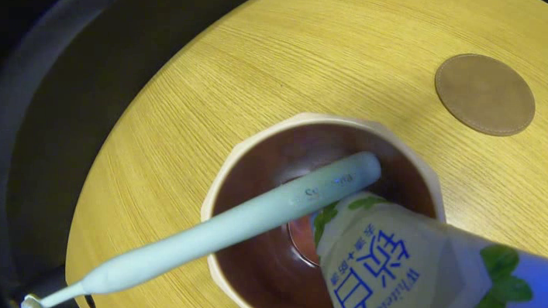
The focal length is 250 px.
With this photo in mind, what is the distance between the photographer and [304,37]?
237 millimetres

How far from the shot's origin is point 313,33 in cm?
23.5

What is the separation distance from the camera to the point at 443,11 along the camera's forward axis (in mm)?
192

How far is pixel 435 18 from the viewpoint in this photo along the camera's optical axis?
19.3 cm

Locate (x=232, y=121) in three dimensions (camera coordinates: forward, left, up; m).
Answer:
(0.233, 0.041, 0.036)

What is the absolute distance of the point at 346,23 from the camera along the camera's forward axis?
0.23 m

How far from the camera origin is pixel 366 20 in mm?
220

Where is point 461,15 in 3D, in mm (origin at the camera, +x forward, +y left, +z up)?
(183, -191, 204)

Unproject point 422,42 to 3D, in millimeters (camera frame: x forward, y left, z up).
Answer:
(189, -133, 136)

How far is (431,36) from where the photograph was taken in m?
0.19

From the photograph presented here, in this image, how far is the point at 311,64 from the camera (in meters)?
0.22

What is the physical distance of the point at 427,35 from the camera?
7.46 inches
